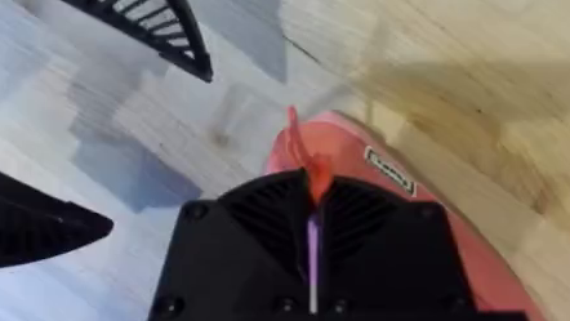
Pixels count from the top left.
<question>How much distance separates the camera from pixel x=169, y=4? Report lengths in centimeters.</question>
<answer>It's roughly 18.6 centimeters from the lens.</answer>
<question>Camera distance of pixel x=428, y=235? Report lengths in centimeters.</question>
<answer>I'd estimate 14.5 centimeters.</answer>
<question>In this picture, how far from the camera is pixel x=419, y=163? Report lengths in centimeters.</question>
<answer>It's roughly 31.2 centimeters from the lens.</answer>
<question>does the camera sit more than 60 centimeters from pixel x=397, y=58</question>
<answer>no</answer>
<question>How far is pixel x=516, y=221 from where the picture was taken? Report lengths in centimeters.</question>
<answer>About 30.6 centimeters from the camera.</answer>
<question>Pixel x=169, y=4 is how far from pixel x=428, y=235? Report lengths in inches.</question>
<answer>approx 5.1 inches</answer>
